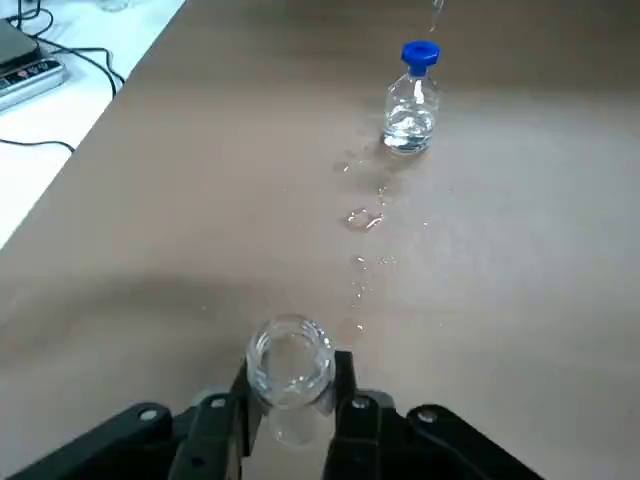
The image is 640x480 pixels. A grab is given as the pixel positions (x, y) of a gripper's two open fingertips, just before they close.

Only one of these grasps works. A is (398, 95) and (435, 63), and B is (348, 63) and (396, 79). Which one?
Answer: A

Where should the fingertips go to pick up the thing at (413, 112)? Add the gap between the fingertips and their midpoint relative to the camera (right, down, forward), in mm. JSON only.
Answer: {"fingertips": [[388, 77], [444, 83]], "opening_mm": 57, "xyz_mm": [97, -169, 396]}

